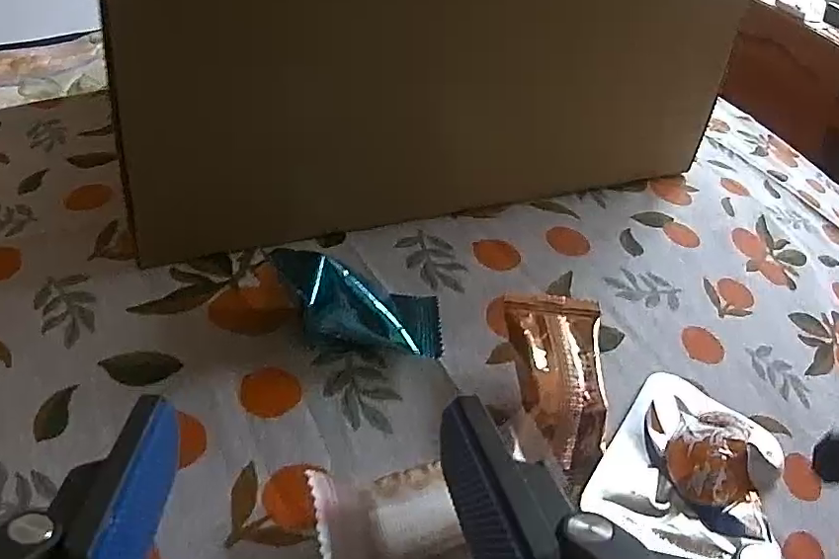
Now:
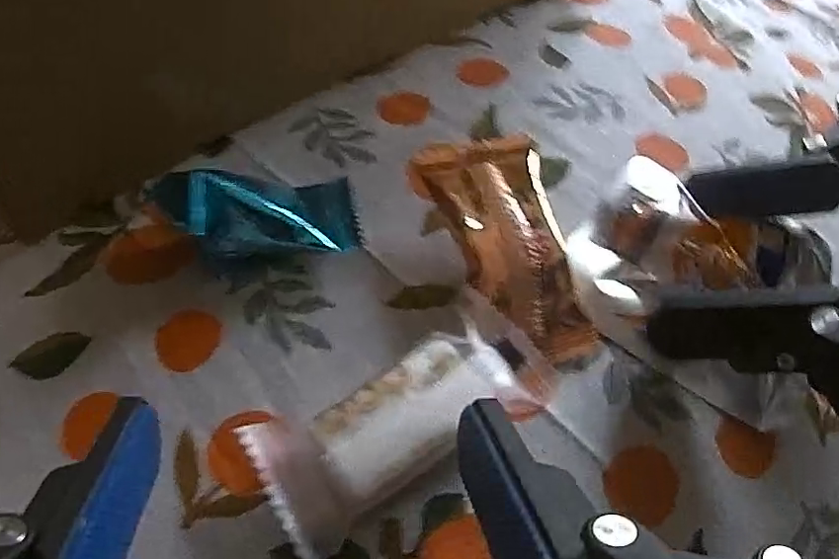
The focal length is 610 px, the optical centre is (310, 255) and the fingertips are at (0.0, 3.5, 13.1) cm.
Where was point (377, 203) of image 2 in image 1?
[457, 328]
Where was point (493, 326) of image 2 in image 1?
[535, 449]
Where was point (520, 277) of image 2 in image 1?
[566, 415]
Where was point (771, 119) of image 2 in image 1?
[803, 336]
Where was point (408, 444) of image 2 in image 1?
[440, 524]
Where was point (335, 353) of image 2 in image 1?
[394, 440]
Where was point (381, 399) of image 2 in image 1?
[431, 481]
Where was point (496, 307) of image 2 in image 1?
[542, 434]
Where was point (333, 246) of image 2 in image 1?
[415, 350]
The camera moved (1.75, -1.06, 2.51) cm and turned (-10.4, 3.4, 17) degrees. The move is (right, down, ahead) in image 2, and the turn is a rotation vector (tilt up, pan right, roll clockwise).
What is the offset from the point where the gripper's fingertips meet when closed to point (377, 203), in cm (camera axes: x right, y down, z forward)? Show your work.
In image 1: (457, 328)
Lens distortion: too large to triangulate
Estimated depth ≈ 18.2 cm
Right of the camera = (x − centre x) × depth ÷ focal length = (377 − 310) × 18.2 ÷ 610 = 2.0 cm
Down from the camera = (y − centre y) × depth ÷ focal length = (203 − 255) × 18.2 ÷ 610 = -1.6 cm
Offset = (right, down, depth) − fingertips = (2.0, -1.6, 18.2) − (0.0, 3.5, 13.1) = (2.0, -5.1, 5.1) cm
Between the fingers? no
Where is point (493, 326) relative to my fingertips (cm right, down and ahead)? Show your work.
In image 1: (535, 449)
Lens distortion: too large to triangulate
Estimated depth ≈ 14.0 cm
Right of the camera ≈ 4.4 cm
Down from the camera ≈ 1.7 cm
Offset = (right, down, depth) − fingertips = (4.4, 1.7, 14.0) − (0.0, 3.5, 13.1) = (4.4, -1.8, 0.9) cm
Between the fingers? maybe
